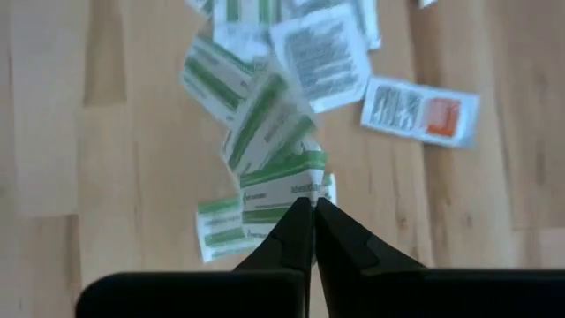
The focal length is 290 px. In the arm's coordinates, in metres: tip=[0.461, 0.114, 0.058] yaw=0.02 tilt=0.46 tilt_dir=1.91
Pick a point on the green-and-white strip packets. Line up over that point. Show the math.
Green-and-white strip packets: at (287, 184)
Going straight down, the gripper lands at: (321, 197)
Offset right in the image ≈ -0.012 m
Offset up in the image ≈ 0.009 m
Image right, in the arm's axes = (cos(yaw), sin(yaw)) = (cos(0.02), sin(0.02)) = (1.000, 0.020)
Image up, in the arm's axes = (-sin(yaw), cos(yaw)) = (-0.020, 1.000)
Move = offset right × image right + offset up × image up = -0.012 × (1.000, 0.020) + 0.009 × (-0.020, 1.000) = (-0.012, 0.009) m
New position = tip + move = (0.461, 0.114) + (-0.012, 0.009) = (0.449, 0.123) m
Distance to move = √((-0.012)² + 0.009²) = 0.015 m
Lined up before moving (within 0.02 m)? 0.015 < 0.02, so yes
